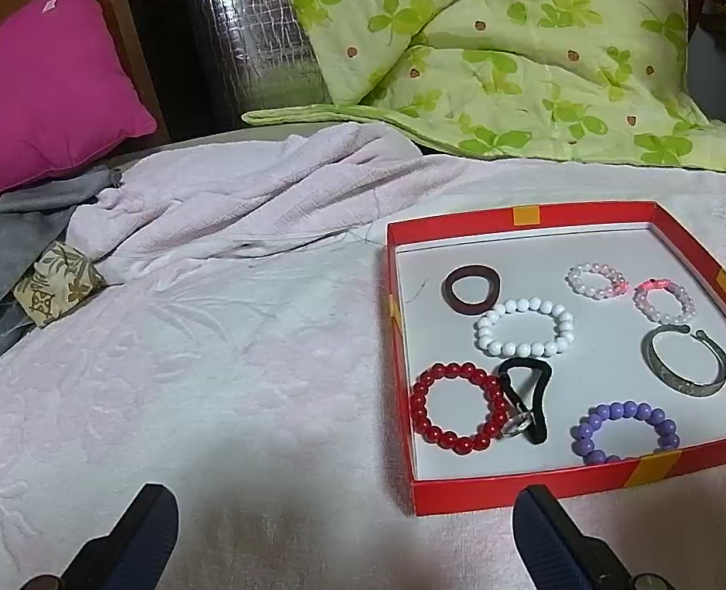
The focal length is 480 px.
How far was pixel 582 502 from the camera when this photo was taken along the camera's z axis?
0.21m

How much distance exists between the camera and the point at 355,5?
73.4cm

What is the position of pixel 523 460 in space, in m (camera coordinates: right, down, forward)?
(0.086, 0.085, 0.230)

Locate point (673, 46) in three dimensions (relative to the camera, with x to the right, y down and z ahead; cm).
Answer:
(57.8, -48.9, 66.3)

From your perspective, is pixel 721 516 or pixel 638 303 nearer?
pixel 721 516

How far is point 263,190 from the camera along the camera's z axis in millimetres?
510

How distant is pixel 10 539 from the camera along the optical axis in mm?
228

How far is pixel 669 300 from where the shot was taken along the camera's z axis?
1.030 feet

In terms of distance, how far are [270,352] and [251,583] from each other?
0.582 ft

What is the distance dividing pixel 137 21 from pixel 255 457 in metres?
0.85

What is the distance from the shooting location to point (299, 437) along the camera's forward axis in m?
0.28

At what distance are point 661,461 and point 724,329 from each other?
164 millimetres

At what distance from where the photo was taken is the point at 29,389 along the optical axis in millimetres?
367

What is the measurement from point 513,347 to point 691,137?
55.1 centimetres

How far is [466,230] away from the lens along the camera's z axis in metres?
0.42

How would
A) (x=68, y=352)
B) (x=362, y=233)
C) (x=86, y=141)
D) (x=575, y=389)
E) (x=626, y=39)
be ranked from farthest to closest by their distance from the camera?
(x=626, y=39)
(x=86, y=141)
(x=362, y=233)
(x=68, y=352)
(x=575, y=389)

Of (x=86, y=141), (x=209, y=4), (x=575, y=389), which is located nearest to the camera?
(x=575, y=389)

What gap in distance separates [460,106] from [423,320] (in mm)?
505

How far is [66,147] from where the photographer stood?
58.8 cm

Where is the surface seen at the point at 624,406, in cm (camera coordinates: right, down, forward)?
(15.1, 5.9, 23.8)

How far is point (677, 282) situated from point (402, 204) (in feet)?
1.01

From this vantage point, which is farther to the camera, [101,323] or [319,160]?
[319,160]

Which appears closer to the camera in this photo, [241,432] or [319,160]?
[241,432]
